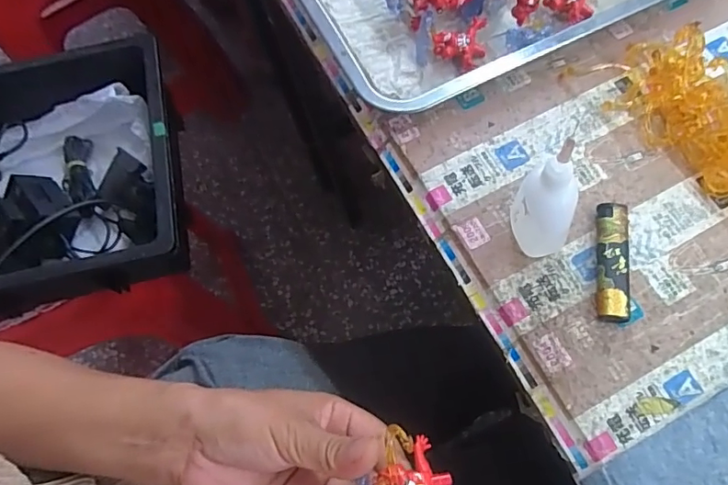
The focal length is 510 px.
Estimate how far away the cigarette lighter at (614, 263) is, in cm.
32.8
